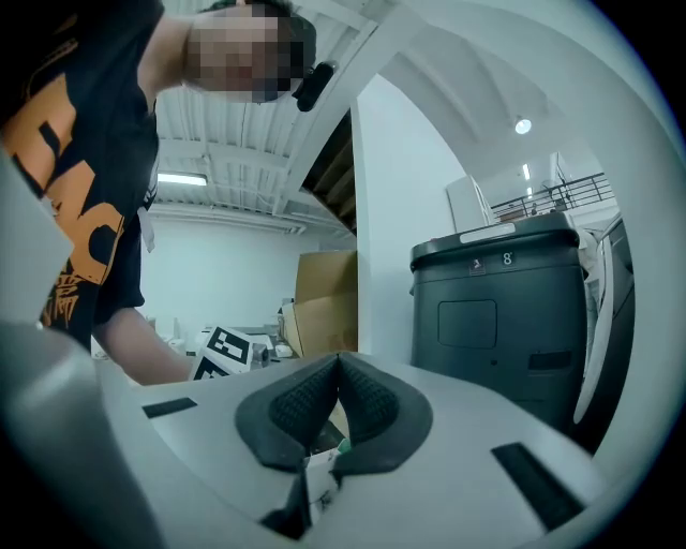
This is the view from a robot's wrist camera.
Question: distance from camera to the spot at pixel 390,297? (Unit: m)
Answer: around 0.72 m

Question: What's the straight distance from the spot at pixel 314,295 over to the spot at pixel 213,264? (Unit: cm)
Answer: around 298 cm

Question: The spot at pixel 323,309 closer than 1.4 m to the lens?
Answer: yes

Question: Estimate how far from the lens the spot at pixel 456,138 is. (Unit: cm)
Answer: around 221 cm

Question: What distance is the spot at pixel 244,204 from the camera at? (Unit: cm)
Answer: around 274 cm

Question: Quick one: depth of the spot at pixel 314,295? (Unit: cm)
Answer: around 80 cm

